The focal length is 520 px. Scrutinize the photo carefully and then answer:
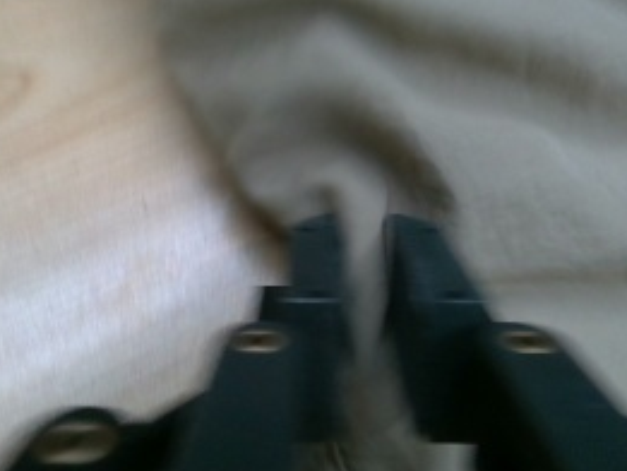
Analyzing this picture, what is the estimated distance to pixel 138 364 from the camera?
0.347 feet

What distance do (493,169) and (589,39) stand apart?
0.258 feet

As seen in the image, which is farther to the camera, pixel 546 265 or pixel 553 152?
pixel 553 152

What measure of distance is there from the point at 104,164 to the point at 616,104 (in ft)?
0.481

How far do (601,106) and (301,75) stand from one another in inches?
3.77

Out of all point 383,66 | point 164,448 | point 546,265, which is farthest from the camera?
point 383,66

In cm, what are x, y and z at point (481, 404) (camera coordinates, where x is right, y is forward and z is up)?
(2.3, 7.1, -2.3)

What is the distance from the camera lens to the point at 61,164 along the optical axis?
4.76 inches

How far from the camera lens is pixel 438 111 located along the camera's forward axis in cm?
12.9

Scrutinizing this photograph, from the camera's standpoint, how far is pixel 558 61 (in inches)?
6.11

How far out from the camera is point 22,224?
113mm

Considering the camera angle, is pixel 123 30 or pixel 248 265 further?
pixel 123 30

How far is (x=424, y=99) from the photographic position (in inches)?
5.25

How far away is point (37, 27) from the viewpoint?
136 millimetres

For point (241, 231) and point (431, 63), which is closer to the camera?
point (241, 231)

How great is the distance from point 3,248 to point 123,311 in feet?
0.096

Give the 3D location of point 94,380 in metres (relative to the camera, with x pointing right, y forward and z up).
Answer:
(-0.043, 0.103, -0.029)

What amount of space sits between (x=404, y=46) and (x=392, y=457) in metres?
0.104

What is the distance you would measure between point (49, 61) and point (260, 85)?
0.192 feet

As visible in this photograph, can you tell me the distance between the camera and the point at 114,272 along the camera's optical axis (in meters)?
0.113

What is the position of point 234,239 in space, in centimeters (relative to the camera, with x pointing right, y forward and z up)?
(-1.8, 11.9, -0.1)

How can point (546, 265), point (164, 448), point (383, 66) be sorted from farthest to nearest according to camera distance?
point (383, 66) → point (546, 265) → point (164, 448)

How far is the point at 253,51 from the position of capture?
4.97 inches
